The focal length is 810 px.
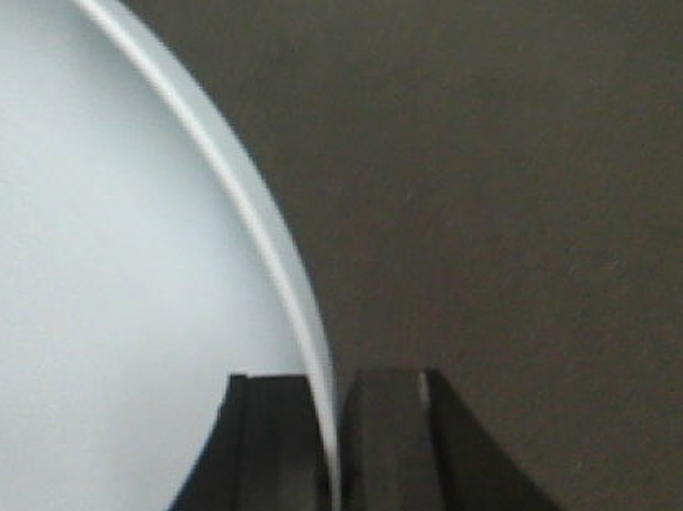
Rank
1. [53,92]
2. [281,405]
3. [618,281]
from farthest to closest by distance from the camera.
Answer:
1. [618,281]
2. [53,92]
3. [281,405]

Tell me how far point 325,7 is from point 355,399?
0.602m

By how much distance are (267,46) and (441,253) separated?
25.0 cm

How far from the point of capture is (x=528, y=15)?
2.198ft

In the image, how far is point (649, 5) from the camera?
2.244 feet

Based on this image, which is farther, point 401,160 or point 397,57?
point 397,57

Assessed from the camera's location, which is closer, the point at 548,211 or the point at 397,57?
the point at 548,211

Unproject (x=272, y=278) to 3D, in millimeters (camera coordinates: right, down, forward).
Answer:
(-10, 3, 121)

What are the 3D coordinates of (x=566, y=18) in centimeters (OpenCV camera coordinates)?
(18.6, -19.7, 66.7)

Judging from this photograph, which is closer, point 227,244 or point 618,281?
point 227,244

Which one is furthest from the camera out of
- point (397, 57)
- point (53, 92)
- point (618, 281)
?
point (397, 57)

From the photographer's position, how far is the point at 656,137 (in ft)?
1.805

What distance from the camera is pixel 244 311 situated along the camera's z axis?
5.10 inches

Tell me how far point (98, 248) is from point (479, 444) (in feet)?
0.243

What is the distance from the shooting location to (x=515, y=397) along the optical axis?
400 mm

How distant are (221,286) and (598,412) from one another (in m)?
0.309

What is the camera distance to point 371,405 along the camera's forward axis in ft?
0.335

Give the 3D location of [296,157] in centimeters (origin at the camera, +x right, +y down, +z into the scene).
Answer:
(-2.9, -6.4, 52.0)

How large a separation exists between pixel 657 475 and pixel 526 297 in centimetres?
10.9

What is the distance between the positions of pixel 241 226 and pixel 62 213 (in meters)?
0.033

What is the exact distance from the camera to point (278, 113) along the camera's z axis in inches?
21.85

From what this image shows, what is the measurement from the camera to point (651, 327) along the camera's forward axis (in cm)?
43.0

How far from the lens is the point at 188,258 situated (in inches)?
5.15
